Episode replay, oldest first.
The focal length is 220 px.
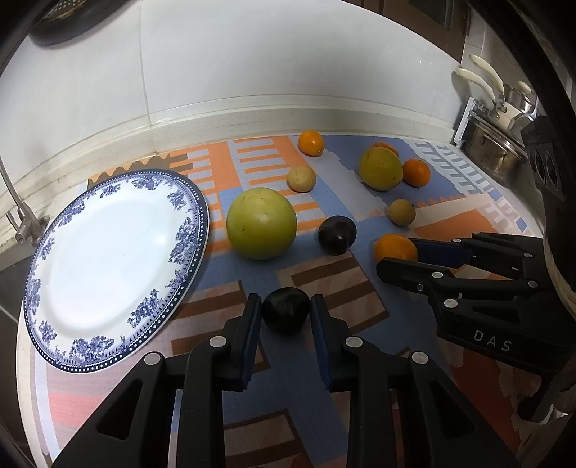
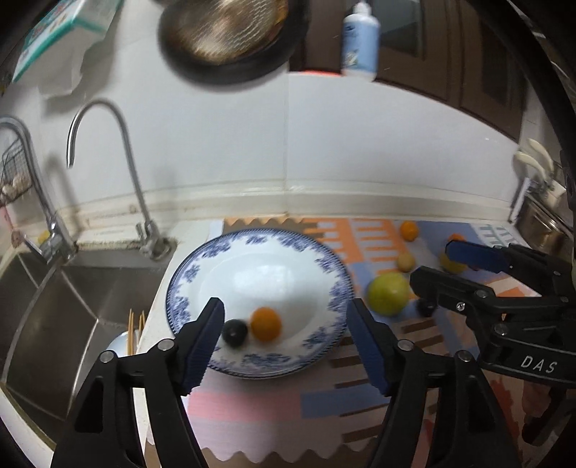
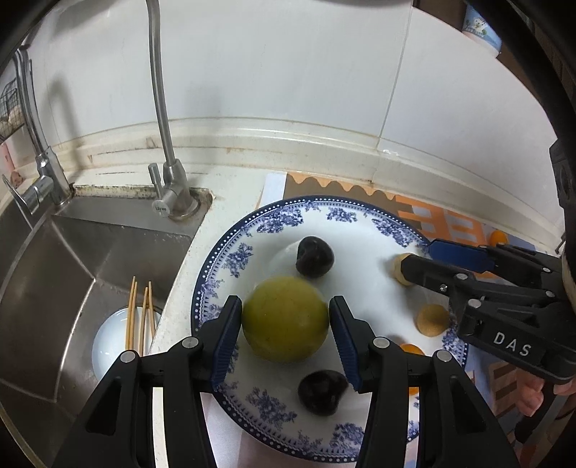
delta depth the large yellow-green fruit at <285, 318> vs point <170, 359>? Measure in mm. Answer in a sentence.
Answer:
Depth difference is 36 mm.
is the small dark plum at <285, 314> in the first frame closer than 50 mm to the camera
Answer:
no
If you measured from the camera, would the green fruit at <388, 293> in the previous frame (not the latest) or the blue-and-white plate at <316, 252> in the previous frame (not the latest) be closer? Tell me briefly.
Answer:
The green fruit, by the look of it.
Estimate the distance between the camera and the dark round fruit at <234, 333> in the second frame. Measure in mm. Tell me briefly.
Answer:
Around 191 mm.
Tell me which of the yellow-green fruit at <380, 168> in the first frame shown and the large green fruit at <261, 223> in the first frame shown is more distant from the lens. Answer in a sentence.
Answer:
The yellow-green fruit is farther.
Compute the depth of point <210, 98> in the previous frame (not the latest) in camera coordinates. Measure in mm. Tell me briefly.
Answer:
275 mm.
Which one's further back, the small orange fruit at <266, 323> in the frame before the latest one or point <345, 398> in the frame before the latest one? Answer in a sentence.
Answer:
That would be the small orange fruit at <266, 323> in the frame before the latest one.
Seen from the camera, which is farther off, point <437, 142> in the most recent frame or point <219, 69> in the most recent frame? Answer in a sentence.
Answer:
Point <437, 142> in the most recent frame is farther.
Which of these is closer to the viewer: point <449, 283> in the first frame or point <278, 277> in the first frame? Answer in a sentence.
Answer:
Point <449, 283> in the first frame is closest.
